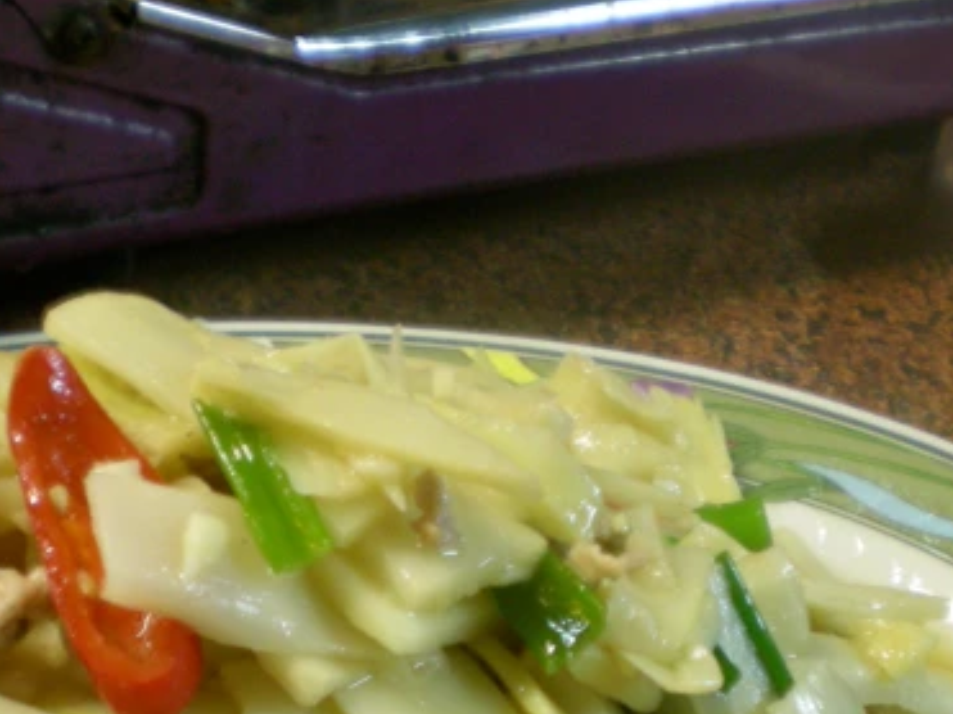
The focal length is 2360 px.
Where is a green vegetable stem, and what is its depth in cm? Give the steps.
Pixel: (265, 491)
Opposite edges: (204, 401), (309, 561)
Apparent span = sqrt((309 - 204)^2 + (561 - 401)^2) = 191 px
Physical span: about 2.4 cm
Distance from the camera = focal length * physical span / apparent span = 2360 * 2.4 / 191 = 29.7 cm
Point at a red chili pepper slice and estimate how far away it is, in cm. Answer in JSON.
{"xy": [73, 553], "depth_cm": 30.5}
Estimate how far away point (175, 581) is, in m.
0.294
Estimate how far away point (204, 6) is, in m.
0.431
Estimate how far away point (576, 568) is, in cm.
31.3
